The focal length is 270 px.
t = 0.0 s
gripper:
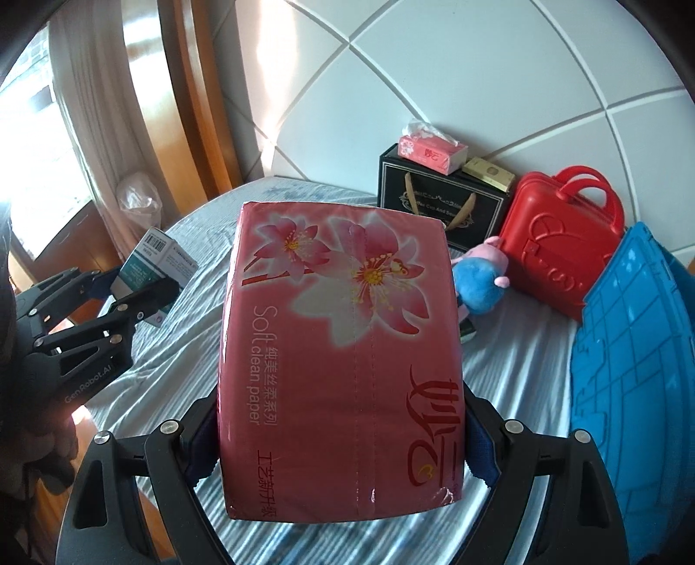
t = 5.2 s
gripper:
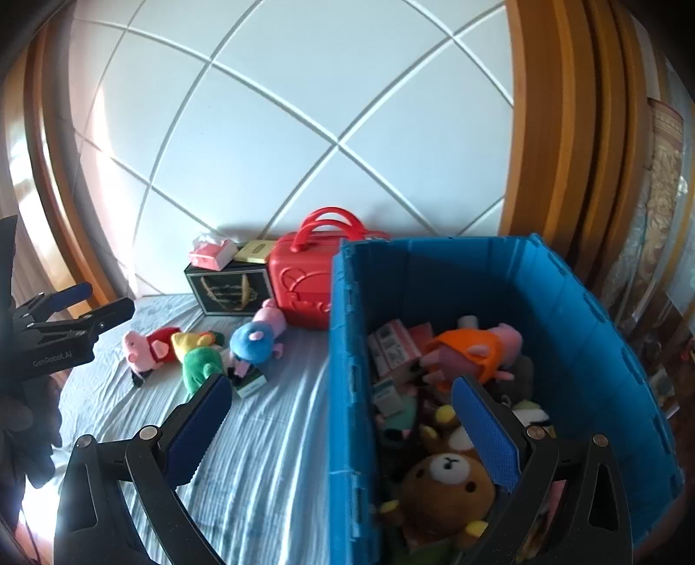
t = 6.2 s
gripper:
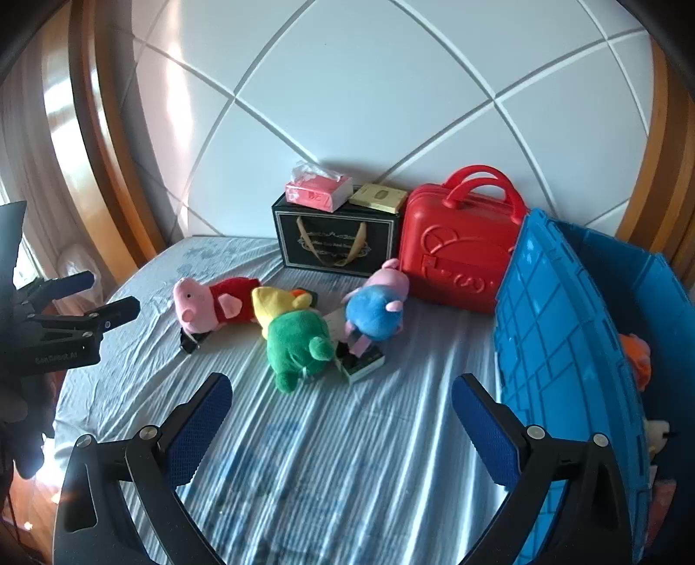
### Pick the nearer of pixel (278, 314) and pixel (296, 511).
Pixel (296, 511)

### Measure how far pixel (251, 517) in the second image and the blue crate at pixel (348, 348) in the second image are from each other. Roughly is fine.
41 cm

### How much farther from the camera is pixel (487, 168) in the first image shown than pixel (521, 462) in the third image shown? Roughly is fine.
41 cm

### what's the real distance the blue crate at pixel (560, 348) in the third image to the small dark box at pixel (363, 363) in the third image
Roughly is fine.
32 cm

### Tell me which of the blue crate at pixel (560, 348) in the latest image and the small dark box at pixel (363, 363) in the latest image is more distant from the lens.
The small dark box

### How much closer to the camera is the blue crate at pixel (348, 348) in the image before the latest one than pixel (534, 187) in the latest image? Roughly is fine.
22 cm

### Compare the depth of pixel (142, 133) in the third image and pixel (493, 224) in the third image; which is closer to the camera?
Pixel (493, 224) in the third image

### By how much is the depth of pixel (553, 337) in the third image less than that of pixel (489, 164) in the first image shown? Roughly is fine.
24 cm

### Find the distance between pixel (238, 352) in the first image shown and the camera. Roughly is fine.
8 cm

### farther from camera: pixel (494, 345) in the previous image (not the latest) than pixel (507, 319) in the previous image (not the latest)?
No

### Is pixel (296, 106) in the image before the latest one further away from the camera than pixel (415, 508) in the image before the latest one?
Yes

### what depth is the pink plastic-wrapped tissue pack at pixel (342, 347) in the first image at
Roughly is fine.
8 cm

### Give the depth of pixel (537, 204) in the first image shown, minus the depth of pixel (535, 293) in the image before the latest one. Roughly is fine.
-8 cm

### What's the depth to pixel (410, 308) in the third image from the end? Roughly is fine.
9 cm

